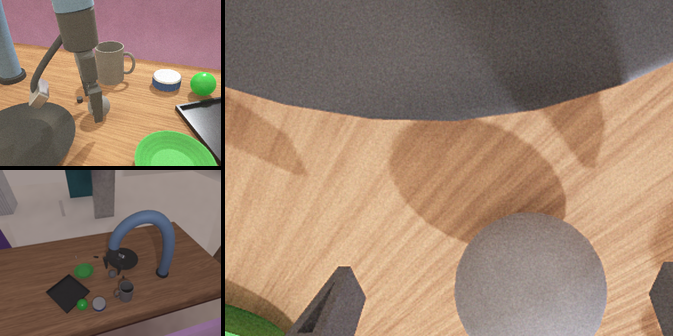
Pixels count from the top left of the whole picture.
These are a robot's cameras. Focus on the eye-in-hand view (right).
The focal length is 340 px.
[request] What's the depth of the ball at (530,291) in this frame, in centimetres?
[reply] 9.7 centimetres
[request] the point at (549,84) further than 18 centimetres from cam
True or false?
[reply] False
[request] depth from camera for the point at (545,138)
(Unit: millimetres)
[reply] 115 millimetres
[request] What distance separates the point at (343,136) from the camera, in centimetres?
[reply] 12.4 centimetres
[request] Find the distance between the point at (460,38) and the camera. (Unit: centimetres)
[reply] 8.5 centimetres
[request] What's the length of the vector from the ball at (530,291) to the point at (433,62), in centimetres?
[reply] 6.8 centimetres
